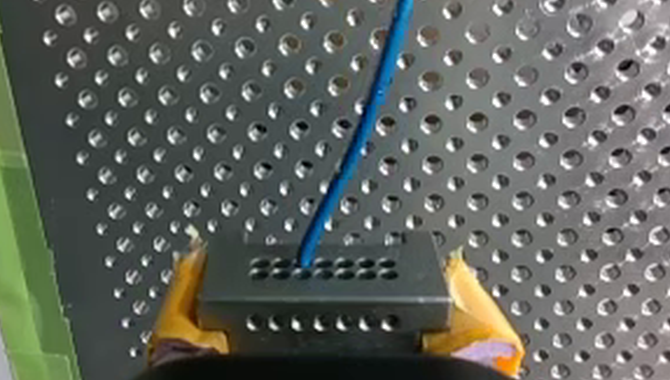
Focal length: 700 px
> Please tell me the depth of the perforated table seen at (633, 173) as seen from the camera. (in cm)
approximately 31.7 centimetres
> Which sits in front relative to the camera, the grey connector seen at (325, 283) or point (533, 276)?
the grey connector seen at (325, 283)
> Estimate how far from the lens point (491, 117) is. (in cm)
approximately 31.2 centimetres
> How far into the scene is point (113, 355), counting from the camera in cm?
approximately 40.2 centimetres
